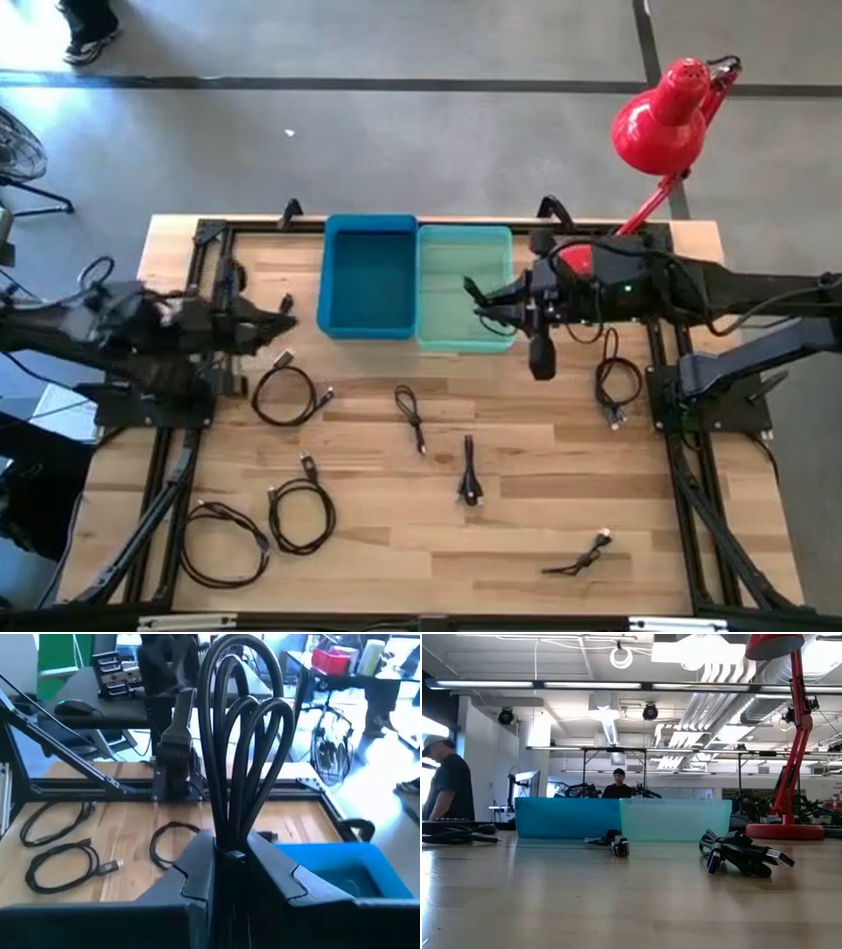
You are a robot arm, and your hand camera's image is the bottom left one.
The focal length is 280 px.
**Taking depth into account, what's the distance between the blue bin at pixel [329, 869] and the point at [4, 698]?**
About 71.2 cm

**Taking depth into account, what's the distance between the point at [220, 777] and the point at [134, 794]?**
About 62.0 cm

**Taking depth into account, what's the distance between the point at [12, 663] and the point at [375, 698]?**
About 395.0 cm

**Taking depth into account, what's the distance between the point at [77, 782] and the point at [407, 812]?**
About 236.5 cm

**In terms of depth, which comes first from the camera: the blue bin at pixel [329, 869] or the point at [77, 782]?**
The blue bin at pixel [329, 869]

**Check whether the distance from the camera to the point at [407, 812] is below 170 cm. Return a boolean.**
False

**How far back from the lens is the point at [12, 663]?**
About 300.5 cm

